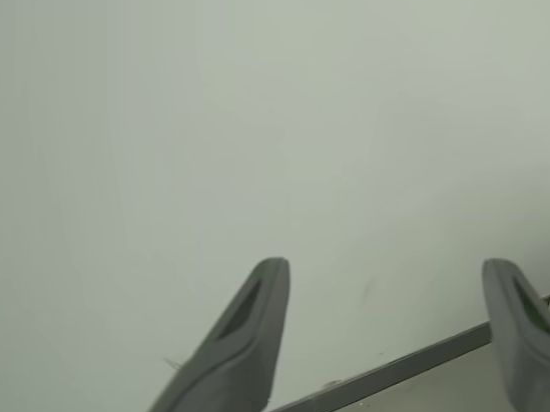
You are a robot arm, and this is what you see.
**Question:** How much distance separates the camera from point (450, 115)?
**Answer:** 67.2 cm.

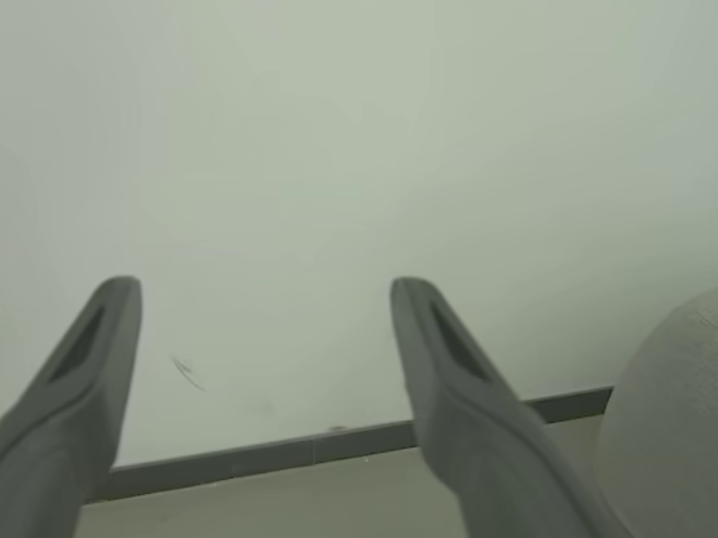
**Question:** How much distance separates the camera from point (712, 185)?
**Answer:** 91.6 cm.

